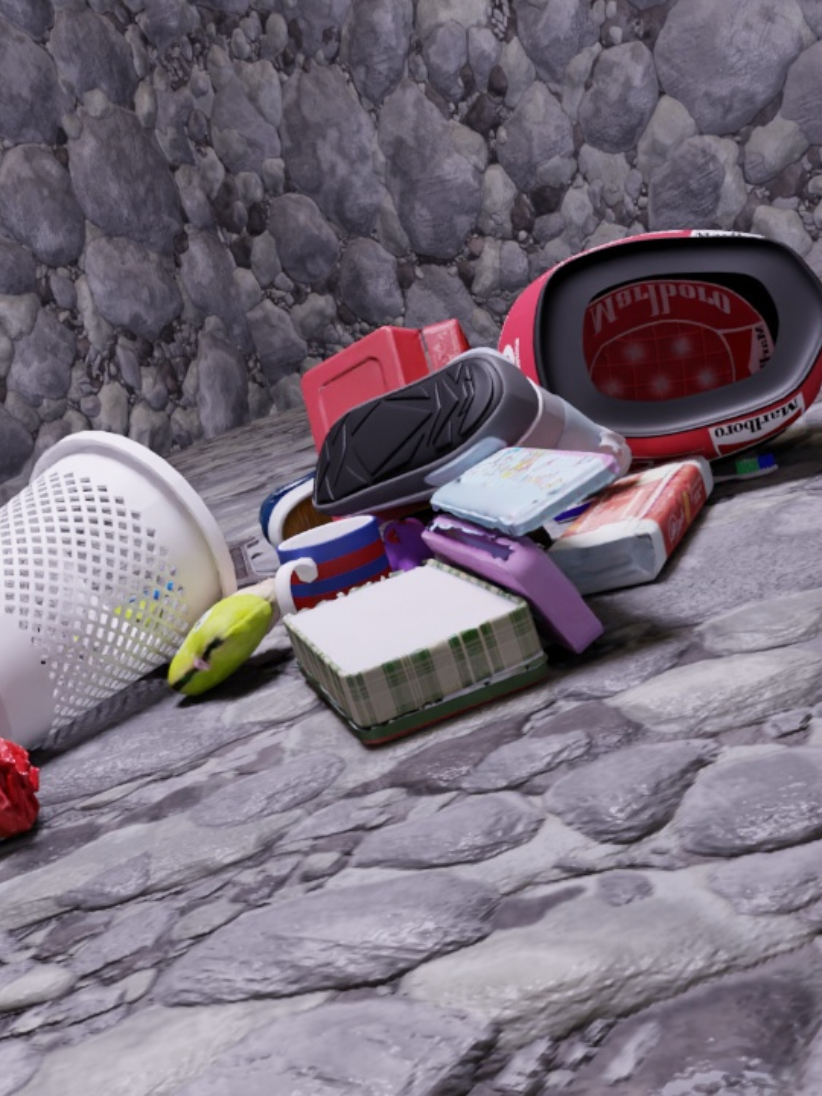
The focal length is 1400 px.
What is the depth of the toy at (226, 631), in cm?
98.6
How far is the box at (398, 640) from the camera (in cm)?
83.8
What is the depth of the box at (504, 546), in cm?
86.0
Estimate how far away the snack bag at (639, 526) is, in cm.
99.1
